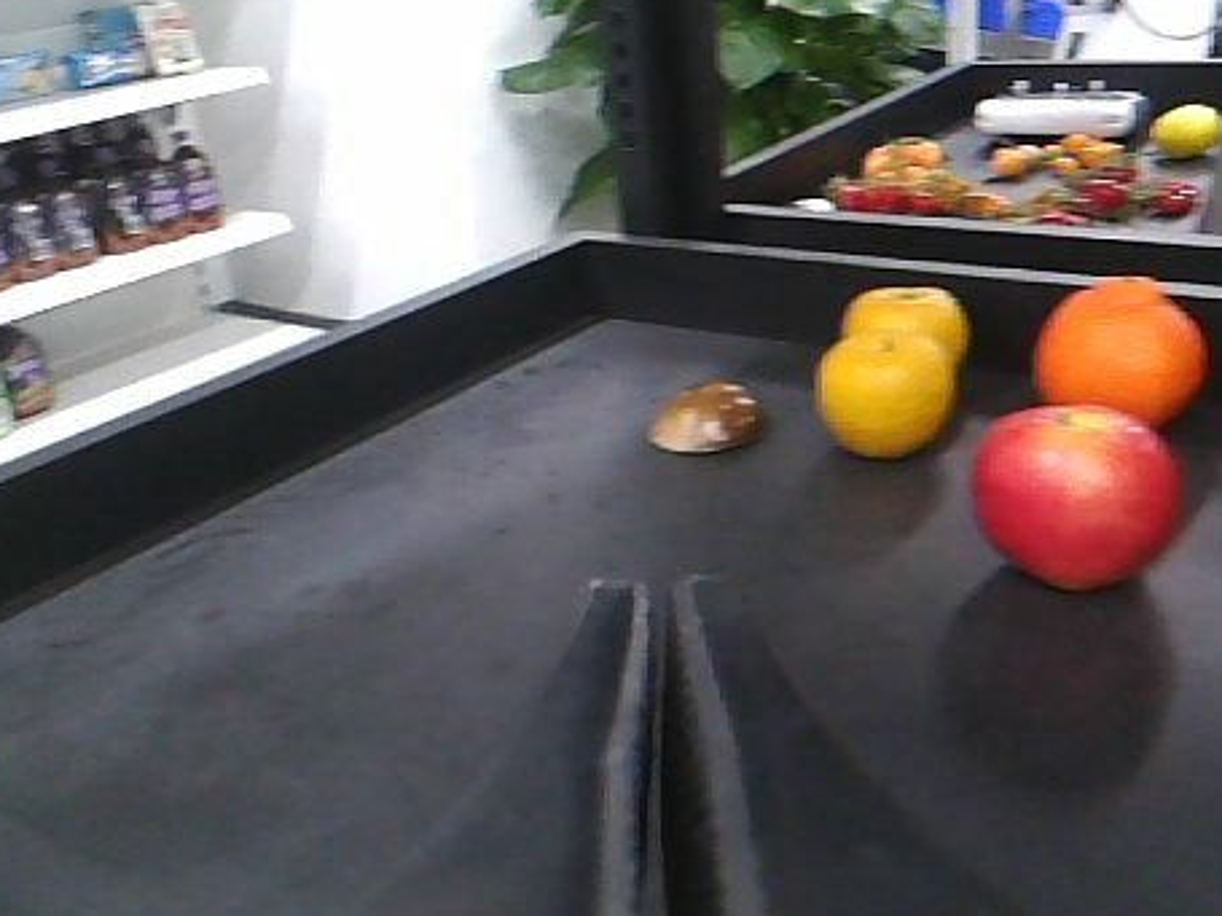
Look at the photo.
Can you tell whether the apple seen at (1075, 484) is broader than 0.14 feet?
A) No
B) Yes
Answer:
B
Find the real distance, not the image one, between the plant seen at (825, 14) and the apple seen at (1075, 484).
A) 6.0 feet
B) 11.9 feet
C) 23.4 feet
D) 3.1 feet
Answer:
A
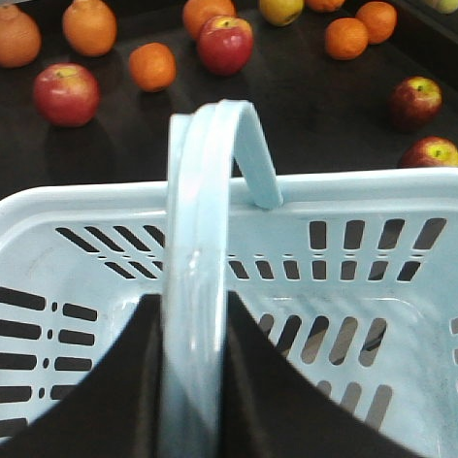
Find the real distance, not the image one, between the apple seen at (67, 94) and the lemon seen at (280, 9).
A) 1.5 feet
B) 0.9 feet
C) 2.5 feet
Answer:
A
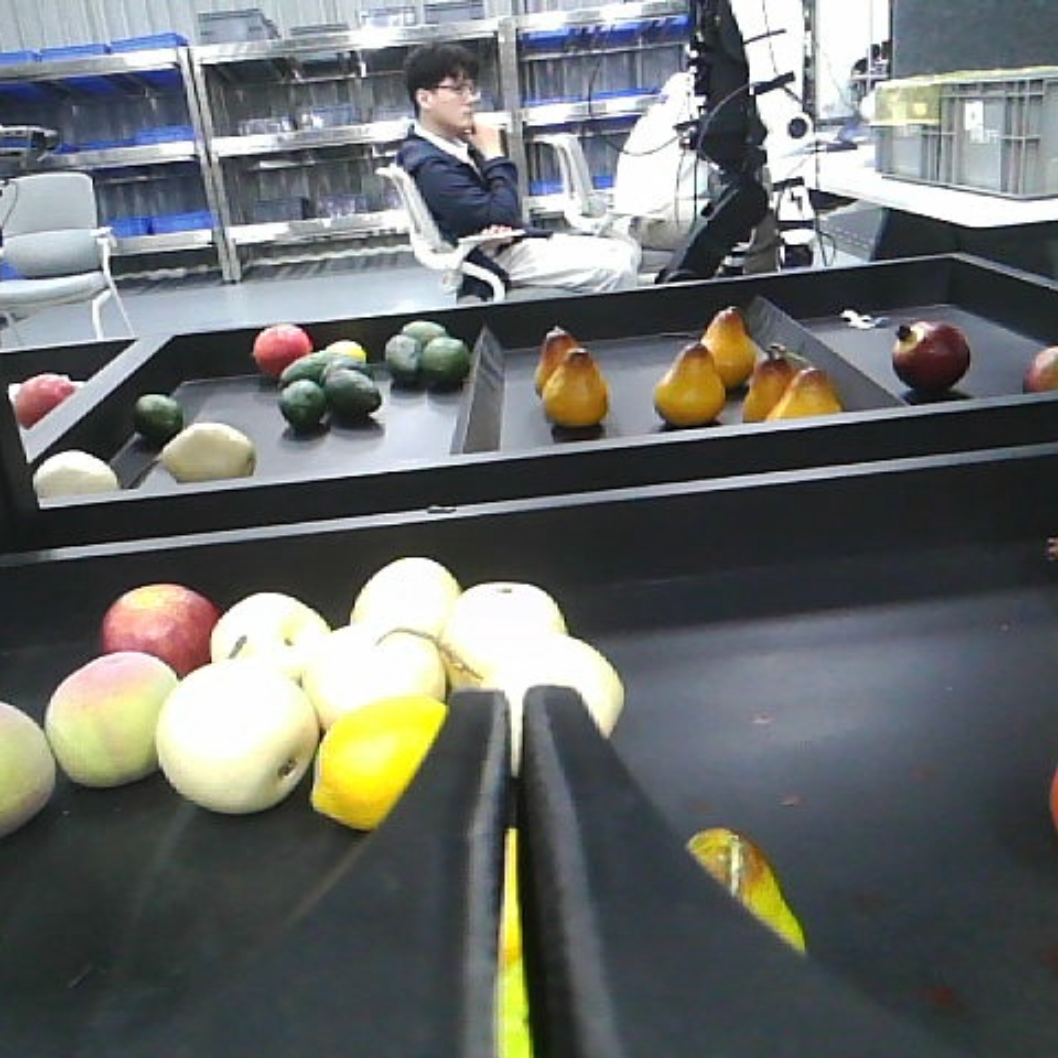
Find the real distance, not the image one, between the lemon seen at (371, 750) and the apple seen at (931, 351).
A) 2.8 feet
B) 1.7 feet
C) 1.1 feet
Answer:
A
